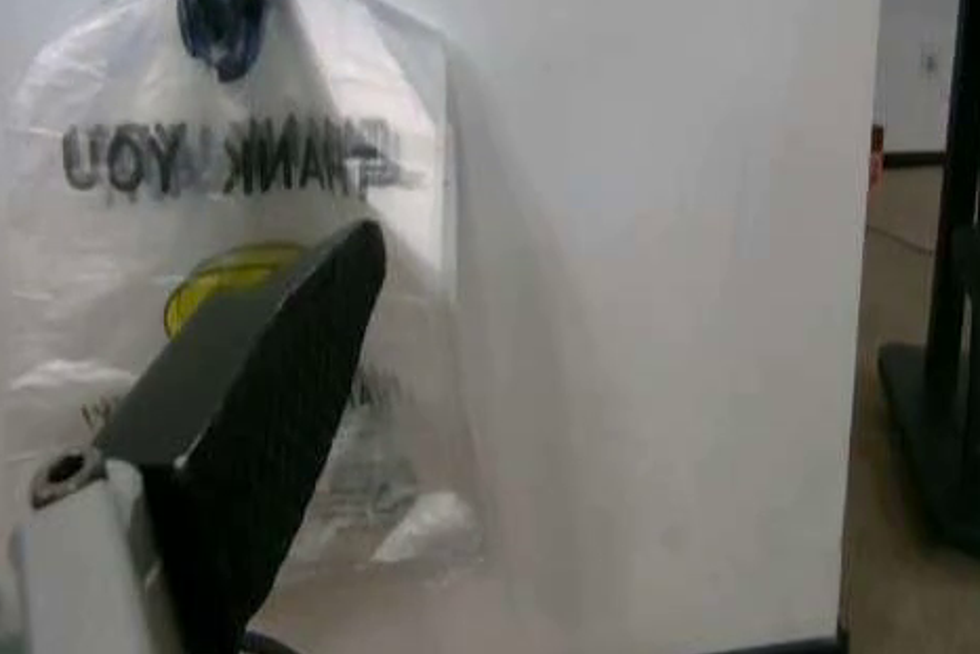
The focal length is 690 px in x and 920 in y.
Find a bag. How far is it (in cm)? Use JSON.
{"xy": [188, 152], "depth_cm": 48.3}
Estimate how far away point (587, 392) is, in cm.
59.9
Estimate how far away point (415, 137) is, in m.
0.491
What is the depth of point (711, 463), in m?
0.628
